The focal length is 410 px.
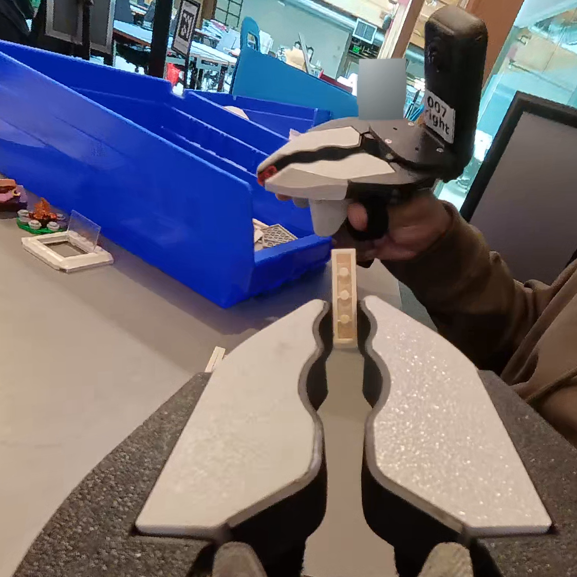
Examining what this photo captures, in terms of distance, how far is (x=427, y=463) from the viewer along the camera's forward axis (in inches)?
2.65

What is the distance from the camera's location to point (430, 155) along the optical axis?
0.317m

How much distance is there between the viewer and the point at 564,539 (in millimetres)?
53

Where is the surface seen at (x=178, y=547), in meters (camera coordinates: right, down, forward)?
(-0.016, 0.038, 0.060)

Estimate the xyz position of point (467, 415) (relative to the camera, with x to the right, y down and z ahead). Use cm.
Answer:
(3.6, 2.6, 7.7)

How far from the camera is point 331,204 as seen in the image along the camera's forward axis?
318mm

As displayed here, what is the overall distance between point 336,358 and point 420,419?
24.4 cm

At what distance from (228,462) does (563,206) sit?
0.785 m

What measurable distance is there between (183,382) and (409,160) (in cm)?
22.1

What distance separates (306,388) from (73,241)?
0.312m

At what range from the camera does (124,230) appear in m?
0.362

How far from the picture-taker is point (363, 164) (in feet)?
1.003

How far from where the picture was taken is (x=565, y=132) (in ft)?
2.174

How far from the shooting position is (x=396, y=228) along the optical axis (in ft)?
1.153

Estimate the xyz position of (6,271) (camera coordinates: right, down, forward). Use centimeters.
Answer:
(-17.9, -0.8, 30.0)

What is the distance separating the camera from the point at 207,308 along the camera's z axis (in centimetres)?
33.0
